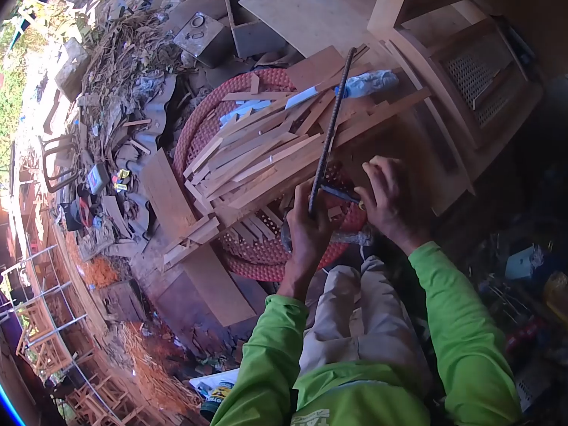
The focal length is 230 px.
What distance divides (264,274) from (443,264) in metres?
0.477

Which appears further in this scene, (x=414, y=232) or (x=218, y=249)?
(x=218, y=249)

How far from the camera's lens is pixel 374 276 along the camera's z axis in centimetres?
97.7

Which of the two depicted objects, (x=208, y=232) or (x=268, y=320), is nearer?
(x=268, y=320)

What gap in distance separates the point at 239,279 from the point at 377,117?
1.083 m

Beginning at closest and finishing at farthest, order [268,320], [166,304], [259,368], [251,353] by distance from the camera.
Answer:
[259,368] < [251,353] < [268,320] < [166,304]

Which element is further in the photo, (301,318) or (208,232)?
(208,232)

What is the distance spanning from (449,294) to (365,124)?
0.350 m

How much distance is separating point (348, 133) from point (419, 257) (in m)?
0.265

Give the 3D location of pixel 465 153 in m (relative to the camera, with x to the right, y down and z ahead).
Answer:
(0.482, -0.160, 0.473)

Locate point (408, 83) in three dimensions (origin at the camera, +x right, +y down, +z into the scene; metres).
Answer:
(0.321, -0.346, 0.487)

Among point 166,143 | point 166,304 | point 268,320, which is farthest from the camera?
point 166,304

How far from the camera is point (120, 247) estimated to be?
168.1cm

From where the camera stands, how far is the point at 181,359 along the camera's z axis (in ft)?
5.324

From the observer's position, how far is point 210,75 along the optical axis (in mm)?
1210

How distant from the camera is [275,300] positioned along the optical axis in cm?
39.4

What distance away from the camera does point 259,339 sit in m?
0.367

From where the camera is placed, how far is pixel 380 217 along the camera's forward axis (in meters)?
0.388

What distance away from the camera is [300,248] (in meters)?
0.403

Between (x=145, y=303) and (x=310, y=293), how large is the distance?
1.527 meters

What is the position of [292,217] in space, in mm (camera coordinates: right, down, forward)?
(14, 7, 399)

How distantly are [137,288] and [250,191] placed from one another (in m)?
1.854

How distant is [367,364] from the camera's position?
489 mm
